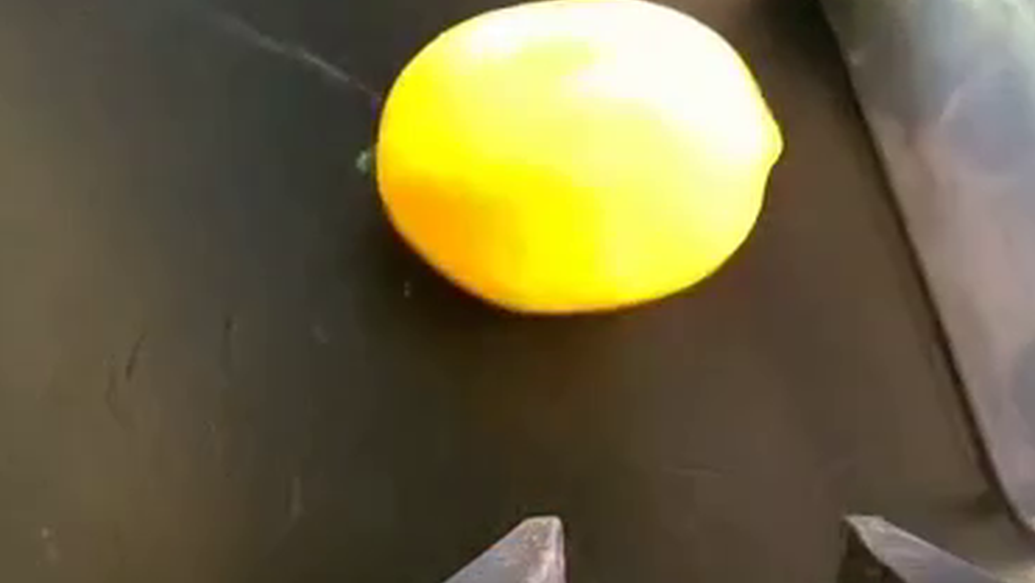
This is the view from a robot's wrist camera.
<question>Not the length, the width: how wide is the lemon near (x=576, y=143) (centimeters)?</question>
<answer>approx. 7 centimeters</answer>
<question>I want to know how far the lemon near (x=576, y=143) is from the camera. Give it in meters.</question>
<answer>approx. 0.14 meters</answer>
